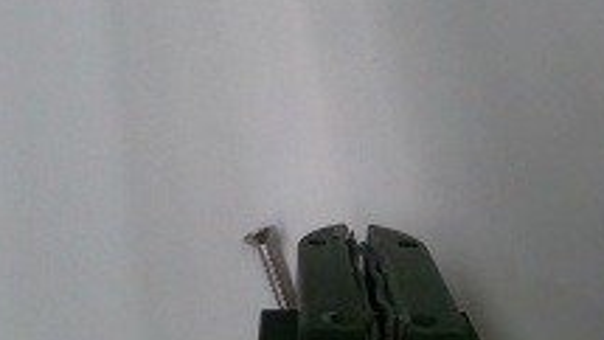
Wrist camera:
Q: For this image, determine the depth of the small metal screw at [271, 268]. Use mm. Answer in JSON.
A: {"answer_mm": 123}
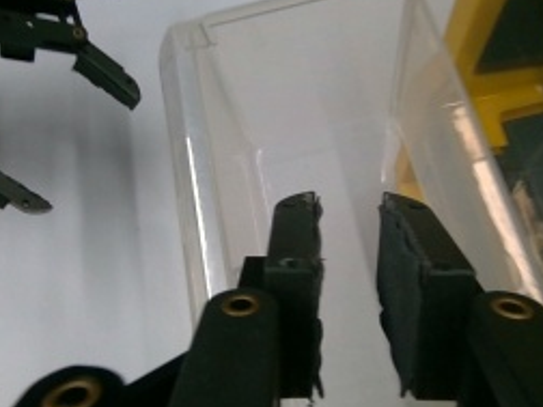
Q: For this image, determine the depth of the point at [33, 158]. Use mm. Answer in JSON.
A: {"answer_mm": 365}
